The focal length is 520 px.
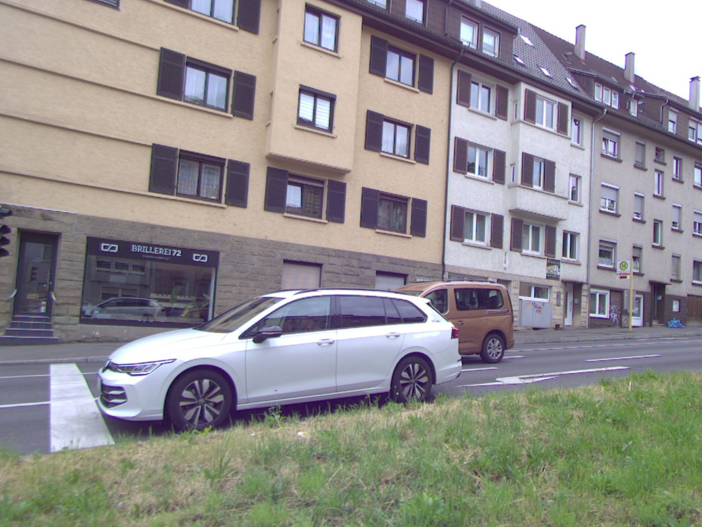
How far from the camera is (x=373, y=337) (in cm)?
628

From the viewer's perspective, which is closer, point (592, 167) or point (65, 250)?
point (65, 250)

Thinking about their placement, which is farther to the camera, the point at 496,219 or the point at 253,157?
the point at 496,219

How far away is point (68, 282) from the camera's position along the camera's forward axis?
15356 millimetres

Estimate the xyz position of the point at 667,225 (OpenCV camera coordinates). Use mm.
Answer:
(19383, -2222, 31542)

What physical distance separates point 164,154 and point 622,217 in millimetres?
24581

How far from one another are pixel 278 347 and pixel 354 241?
581 inches

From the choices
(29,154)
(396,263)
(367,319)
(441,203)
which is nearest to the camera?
(367,319)

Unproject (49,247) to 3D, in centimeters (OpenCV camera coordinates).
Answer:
(-895, -45, 1558)

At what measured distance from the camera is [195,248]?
17.3m

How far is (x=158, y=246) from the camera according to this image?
16.6 m

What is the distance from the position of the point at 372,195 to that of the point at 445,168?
4075 mm

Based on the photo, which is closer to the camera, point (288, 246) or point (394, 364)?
point (394, 364)

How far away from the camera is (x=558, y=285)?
2611cm

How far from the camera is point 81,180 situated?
1566 cm

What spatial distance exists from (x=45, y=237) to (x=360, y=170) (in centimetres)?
1108

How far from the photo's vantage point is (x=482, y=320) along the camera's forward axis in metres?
11.5

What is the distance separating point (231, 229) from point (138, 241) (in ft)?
9.75

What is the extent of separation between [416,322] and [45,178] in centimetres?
1324

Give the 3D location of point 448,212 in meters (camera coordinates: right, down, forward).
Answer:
(4.27, -2.16, 22.77)

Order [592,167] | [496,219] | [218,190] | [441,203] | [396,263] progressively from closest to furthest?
[218,190]
[396,263]
[441,203]
[496,219]
[592,167]

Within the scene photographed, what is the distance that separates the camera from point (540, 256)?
2565 cm

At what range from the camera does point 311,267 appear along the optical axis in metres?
19.5
